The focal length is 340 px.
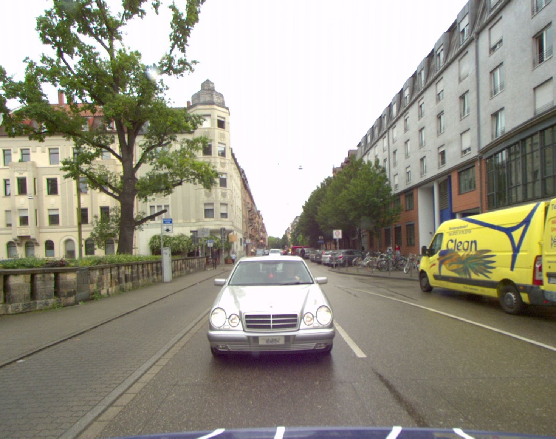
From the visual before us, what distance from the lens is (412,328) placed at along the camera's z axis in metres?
6.96

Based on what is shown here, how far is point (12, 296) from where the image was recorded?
8.22m

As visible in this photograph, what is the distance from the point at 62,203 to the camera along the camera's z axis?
4114cm

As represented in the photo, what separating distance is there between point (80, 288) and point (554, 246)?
12214 mm

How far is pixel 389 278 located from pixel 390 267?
2.93ft

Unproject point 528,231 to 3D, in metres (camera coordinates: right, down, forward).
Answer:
(5.28, 0.27, 7.16)

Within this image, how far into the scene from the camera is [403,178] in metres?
37.8

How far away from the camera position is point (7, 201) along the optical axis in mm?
41150

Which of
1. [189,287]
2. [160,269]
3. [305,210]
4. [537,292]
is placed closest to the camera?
[537,292]

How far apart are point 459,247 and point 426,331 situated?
3987 mm

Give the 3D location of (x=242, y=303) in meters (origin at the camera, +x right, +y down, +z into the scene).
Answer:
(-0.51, 1.25, 4.99)

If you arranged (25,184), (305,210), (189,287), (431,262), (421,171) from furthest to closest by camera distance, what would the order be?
1. (305,210)
2. (25,184)
3. (421,171)
4. (189,287)
5. (431,262)

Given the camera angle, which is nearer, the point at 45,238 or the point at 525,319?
the point at 525,319

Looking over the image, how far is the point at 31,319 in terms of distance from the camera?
841 centimetres

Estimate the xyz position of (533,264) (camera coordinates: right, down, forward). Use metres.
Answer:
(5.21, 0.92, 6.85)

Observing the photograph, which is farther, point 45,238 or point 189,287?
point 45,238

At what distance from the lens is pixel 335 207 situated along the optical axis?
140 ft

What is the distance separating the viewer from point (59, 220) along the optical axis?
1608 inches

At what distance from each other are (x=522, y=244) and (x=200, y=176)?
879 inches

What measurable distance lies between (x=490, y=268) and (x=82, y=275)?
448 inches

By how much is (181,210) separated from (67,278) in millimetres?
32160

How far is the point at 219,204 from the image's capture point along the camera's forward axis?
40.5 m

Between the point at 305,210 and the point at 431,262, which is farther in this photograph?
the point at 305,210
